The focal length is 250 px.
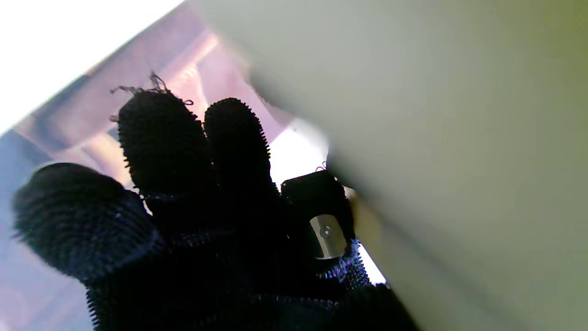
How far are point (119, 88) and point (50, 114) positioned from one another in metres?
0.128

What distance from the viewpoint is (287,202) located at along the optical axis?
0.310 ft

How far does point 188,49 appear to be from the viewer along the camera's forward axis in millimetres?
591

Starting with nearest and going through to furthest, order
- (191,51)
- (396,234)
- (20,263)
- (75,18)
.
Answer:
(396,234)
(75,18)
(20,263)
(191,51)

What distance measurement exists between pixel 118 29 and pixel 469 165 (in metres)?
0.471

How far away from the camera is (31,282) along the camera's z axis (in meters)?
0.431

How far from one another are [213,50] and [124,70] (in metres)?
0.210

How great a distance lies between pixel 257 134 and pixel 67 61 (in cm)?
40.9

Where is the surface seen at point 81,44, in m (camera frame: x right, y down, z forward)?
(-0.280, -0.168, 0.340)

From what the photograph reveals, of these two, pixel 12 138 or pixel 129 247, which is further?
pixel 12 138

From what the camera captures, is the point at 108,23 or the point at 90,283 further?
the point at 108,23

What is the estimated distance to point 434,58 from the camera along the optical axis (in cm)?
4.6

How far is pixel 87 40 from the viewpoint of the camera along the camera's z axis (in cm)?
34.1

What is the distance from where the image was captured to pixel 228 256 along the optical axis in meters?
0.088

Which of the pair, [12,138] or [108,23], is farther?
[12,138]

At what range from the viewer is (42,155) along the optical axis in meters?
0.463

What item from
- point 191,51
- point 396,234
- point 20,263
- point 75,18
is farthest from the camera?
point 191,51

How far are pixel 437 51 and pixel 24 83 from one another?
1.557 ft

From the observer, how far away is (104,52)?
15.40 inches

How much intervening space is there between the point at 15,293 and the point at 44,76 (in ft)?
1.238

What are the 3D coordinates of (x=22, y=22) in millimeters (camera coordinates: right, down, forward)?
(-262, -145, 244)

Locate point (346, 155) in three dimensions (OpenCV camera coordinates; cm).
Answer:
(1.8, -0.3, 7.4)

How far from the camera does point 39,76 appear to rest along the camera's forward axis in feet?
1.098
